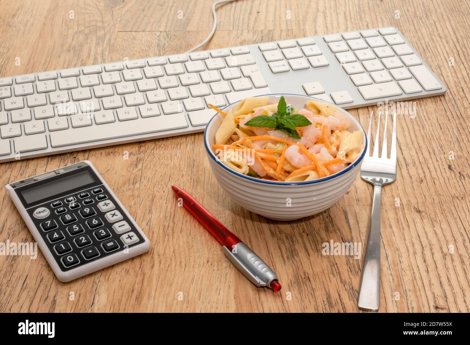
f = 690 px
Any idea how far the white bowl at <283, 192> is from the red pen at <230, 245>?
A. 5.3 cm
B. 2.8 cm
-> A
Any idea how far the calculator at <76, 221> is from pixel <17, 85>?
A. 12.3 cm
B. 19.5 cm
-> B
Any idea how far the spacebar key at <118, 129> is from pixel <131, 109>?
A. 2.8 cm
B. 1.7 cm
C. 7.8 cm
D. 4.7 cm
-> A
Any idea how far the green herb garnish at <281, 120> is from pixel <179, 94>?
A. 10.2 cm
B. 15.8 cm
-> B
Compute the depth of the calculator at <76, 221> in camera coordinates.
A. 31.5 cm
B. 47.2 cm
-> B
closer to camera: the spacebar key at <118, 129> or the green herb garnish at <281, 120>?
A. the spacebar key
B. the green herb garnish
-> B
